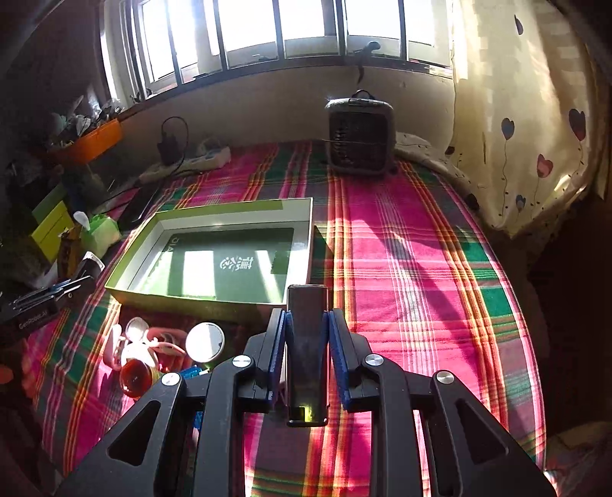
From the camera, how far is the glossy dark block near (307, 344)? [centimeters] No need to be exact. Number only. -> 11
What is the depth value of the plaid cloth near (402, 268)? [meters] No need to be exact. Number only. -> 0.24
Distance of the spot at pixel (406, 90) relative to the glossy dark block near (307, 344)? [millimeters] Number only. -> 564
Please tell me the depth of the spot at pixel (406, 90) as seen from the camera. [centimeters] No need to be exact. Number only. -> 40
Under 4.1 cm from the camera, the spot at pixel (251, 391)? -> no
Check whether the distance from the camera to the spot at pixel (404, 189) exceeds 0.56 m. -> no
